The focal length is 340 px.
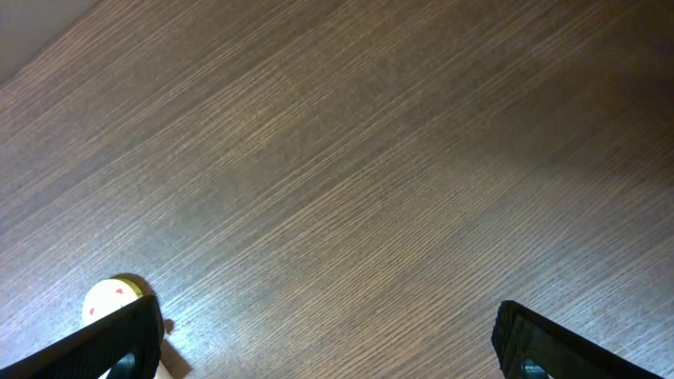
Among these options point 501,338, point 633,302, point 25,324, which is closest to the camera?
point 501,338

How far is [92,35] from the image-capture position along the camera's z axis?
0.967ft

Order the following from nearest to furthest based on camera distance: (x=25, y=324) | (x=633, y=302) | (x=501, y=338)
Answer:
(x=501, y=338) → (x=633, y=302) → (x=25, y=324)

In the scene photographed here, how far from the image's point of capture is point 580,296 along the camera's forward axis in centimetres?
25.2

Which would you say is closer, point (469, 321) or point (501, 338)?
point (501, 338)

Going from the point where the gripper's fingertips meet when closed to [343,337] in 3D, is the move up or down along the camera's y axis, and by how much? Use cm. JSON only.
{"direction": "down", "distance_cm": 8.1}

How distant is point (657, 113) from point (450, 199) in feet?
0.553

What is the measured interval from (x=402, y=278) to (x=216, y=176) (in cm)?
17.0

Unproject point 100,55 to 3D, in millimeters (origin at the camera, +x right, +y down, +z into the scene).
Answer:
(-202, -116, 293)

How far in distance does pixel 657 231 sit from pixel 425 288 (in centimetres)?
17.6

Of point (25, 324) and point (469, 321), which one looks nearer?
point (469, 321)

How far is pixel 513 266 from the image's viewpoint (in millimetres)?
258

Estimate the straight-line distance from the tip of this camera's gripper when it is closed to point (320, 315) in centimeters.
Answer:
18.4

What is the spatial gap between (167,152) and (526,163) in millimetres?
287

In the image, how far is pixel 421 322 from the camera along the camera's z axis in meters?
0.261

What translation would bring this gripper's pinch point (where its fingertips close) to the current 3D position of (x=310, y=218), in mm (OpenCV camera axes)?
(-19, -11, 177)

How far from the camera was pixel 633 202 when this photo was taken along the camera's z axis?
0.833 feet

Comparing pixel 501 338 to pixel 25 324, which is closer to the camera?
pixel 501 338

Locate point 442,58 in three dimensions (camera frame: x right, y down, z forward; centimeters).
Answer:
(8.7, -10.4, 27.2)

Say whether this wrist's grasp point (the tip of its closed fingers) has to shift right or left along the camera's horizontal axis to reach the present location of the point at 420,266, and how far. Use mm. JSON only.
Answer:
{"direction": "right", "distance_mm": 67}

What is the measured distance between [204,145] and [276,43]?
0.103 m

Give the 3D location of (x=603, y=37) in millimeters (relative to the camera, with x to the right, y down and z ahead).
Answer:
(210, -118, 263)

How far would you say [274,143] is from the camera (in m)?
0.277

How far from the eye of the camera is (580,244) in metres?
0.255

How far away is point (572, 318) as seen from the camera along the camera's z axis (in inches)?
9.92

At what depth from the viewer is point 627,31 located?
0.262 metres

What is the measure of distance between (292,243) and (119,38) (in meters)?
0.232
